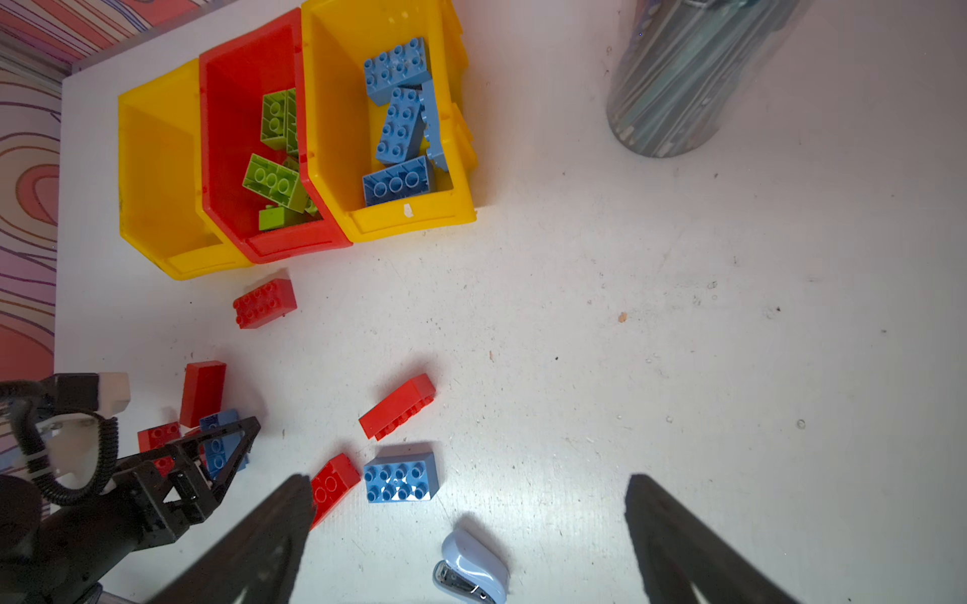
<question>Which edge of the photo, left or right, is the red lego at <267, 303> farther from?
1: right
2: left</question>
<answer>1</answer>
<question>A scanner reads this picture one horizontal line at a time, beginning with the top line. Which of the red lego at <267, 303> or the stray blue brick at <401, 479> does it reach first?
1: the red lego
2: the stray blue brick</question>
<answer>1</answer>
